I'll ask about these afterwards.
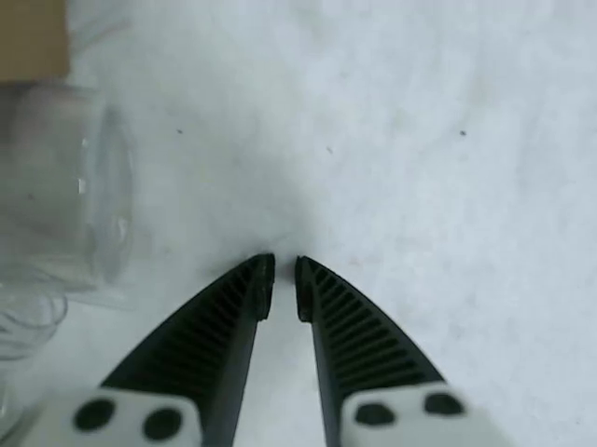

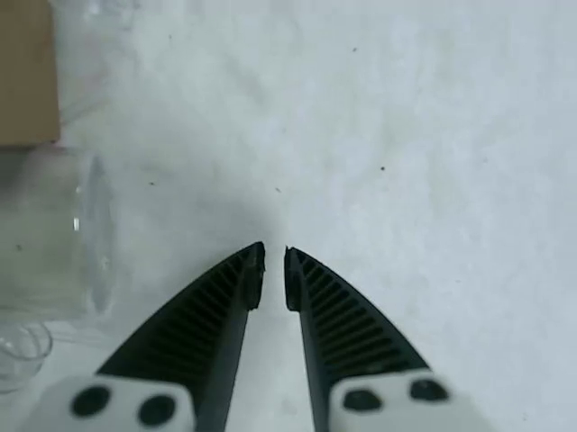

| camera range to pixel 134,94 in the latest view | 120 mm |
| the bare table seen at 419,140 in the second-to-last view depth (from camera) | 113 mm |
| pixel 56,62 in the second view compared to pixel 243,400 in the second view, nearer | pixel 56,62 in the second view |
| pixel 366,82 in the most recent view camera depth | 130 mm |
